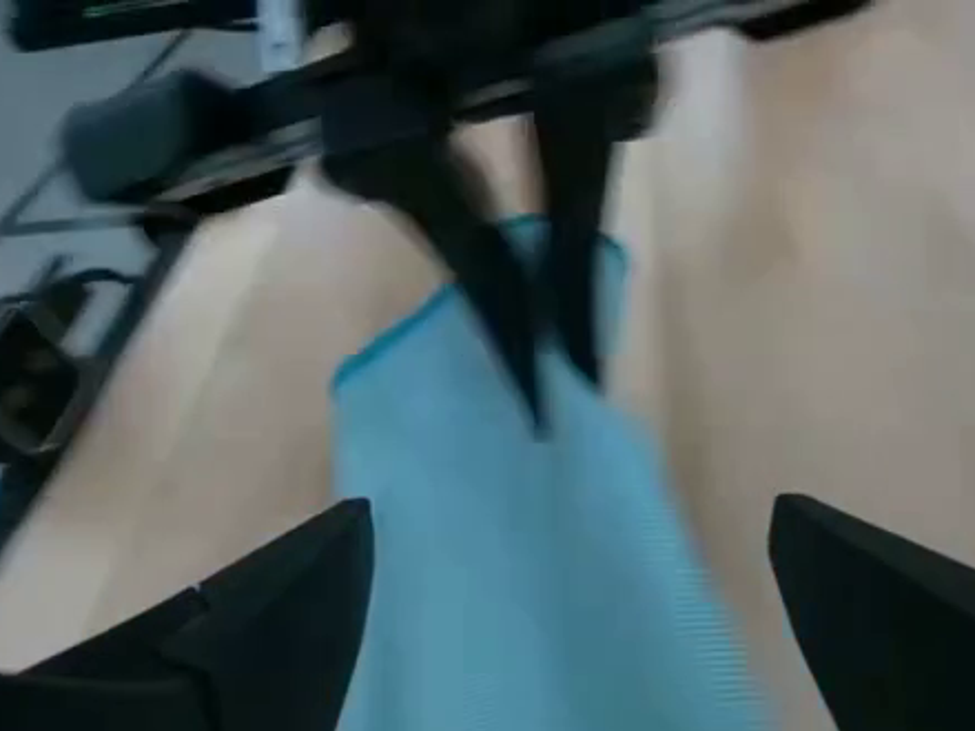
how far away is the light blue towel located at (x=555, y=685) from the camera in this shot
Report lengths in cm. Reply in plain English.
The light blue towel located at (x=555, y=685) lies at roughly 17.0cm from the camera.

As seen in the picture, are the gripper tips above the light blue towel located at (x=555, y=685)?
Yes.

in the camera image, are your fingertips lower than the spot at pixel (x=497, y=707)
No.

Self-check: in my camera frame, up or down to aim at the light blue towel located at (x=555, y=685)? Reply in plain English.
For the jaws to point directly at the light blue towel located at (x=555, y=685), the camera frame direction is down.

